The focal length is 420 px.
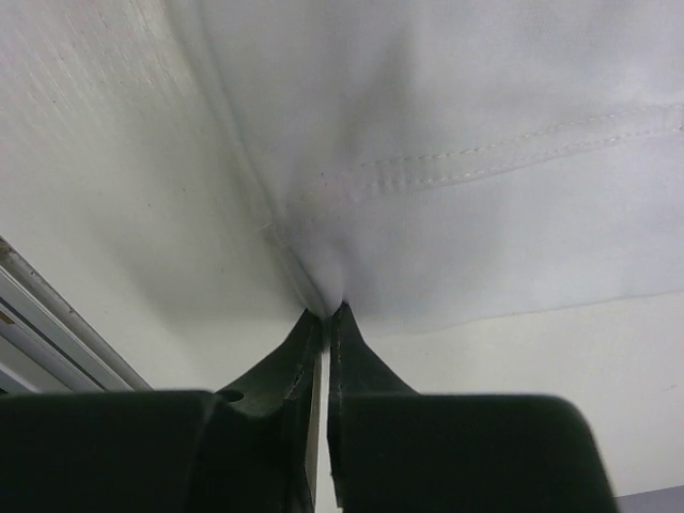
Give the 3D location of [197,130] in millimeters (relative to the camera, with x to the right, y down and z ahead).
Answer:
(-36, -32, 104)

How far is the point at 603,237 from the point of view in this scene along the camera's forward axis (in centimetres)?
14.4

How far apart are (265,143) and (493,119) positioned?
0.060 m

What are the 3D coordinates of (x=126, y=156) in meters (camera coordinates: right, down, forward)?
(-0.055, -0.026, 0.107)

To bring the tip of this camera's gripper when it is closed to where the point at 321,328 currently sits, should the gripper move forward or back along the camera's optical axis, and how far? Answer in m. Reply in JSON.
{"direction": "back", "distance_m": 0.032}

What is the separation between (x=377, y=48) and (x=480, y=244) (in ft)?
0.236

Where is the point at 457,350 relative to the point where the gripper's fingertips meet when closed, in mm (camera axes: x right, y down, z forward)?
(54, 19, 30)

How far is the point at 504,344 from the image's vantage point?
0.180 metres

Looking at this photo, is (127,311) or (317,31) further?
(127,311)

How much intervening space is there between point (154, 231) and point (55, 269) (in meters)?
0.036

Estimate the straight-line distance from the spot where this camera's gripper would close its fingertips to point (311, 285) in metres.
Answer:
0.013

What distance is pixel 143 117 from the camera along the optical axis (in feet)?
0.330

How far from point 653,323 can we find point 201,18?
0.672ft

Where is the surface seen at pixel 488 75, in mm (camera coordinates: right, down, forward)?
(35, -45, 102)

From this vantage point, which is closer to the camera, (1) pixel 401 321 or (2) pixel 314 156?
(2) pixel 314 156

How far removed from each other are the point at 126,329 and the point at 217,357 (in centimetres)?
3.5

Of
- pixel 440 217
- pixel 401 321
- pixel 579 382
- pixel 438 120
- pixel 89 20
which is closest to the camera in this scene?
pixel 89 20

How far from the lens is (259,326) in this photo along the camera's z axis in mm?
156

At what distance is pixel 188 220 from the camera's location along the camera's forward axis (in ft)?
0.400

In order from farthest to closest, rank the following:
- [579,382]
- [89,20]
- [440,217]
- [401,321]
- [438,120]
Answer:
[579,382] → [401,321] → [440,217] → [438,120] → [89,20]

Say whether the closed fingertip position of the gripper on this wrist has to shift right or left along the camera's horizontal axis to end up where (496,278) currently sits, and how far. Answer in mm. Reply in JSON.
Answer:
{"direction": "right", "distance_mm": 60}

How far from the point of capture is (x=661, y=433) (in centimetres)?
26.7

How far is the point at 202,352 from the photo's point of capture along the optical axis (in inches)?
6.41

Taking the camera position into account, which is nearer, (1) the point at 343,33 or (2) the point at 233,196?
(1) the point at 343,33

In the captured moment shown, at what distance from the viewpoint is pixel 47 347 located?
0.171 metres

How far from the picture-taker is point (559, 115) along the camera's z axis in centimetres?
11.1
